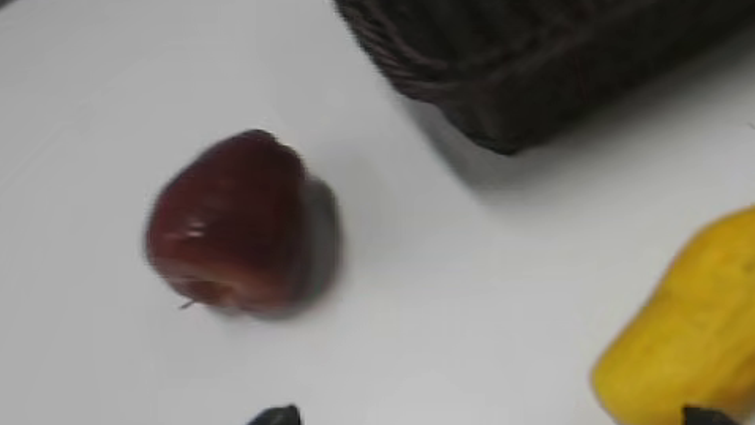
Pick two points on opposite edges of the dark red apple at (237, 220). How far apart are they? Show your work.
True size ≈ 6.9 cm
Endpoints: (151, 212), (313, 228)
Size in pixels = √((313 - 151)² + (228 - 212)²) = 163 px
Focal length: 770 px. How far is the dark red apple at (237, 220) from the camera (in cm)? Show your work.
Depth = focal length × true size / size in pixels = 770 × 6.9 / 163 = 32.6 cm
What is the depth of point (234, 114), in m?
0.40
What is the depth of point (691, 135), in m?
0.35
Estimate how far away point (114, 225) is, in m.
0.38
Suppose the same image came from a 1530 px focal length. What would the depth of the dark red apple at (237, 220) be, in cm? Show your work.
Depth = focal length × true size / size in pixels = 1530 × 6.9 / 163 = 64.8 cm
